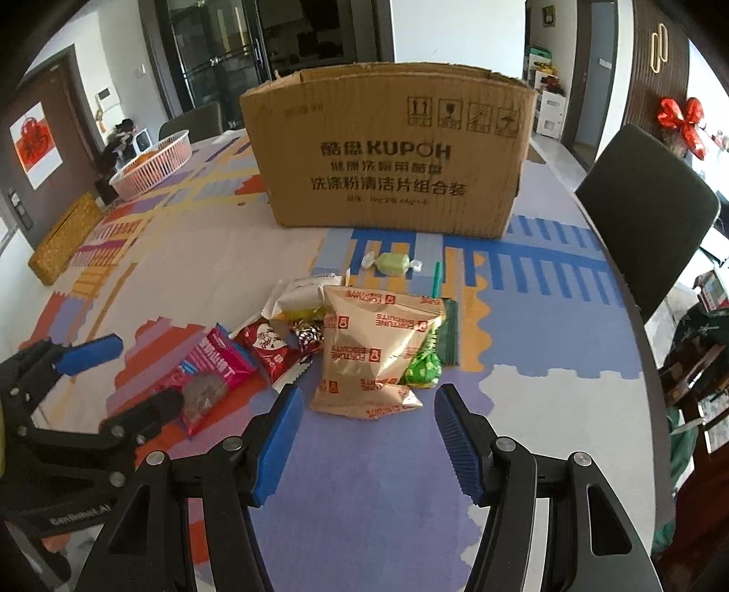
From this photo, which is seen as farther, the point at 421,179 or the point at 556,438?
the point at 421,179

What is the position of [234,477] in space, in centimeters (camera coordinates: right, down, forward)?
(-3.6, 4.4, 5.9)

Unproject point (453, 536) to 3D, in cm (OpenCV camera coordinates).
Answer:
(4.8, 12.5, 11.6)

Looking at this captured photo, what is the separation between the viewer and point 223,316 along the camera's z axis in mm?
220

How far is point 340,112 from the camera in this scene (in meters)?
0.165

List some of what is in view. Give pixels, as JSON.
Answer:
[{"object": "woven yellow box", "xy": [64, 237]}, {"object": "dark chair", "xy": [647, 214]}]

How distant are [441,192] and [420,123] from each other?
64 millimetres

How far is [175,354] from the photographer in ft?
0.661

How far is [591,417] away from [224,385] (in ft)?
0.847

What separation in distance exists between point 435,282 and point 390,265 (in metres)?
0.039

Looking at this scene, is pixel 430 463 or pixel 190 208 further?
pixel 190 208

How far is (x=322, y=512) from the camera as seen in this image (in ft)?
0.427

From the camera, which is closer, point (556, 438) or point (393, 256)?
point (556, 438)

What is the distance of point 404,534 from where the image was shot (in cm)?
12.0

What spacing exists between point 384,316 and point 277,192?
0.569 feet

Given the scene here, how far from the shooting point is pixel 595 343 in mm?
172

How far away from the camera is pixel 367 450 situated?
5.98 inches

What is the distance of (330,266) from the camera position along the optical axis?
0.791ft
